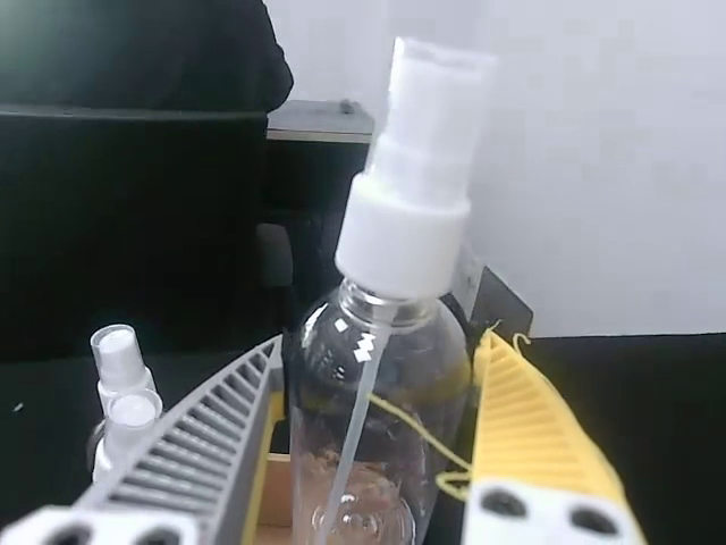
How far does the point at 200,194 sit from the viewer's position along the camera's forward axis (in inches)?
22.67

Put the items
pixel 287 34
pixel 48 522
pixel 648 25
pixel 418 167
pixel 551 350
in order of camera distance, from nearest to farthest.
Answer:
pixel 48 522, pixel 418 167, pixel 551 350, pixel 648 25, pixel 287 34

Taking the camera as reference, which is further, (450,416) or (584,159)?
(584,159)

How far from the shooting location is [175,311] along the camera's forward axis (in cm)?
62.0

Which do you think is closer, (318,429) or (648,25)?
(318,429)

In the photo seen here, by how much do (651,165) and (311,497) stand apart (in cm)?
93.3

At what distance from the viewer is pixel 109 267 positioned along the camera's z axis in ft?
1.849

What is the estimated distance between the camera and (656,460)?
0.405 meters

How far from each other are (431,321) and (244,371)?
0.141ft

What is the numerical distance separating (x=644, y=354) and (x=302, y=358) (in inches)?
21.35

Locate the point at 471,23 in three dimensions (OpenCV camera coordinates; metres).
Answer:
(0.350, -0.691, 1.477)

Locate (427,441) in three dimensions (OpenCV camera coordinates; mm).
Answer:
(18, 39, 116)

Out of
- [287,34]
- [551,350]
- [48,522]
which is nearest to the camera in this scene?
[48,522]

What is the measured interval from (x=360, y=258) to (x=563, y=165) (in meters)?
1.145

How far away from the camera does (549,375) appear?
500 mm

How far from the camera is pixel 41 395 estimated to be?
40.4cm

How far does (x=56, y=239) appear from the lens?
20.81 inches

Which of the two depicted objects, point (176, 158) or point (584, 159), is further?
point (584, 159)

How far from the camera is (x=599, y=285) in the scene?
1.041 meters

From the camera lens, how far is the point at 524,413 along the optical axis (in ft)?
0.327

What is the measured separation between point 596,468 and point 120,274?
1.866 ft

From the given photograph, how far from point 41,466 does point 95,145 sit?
307 mm

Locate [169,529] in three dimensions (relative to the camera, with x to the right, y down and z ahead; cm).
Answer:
(-2.4, 3.5, 7.0)
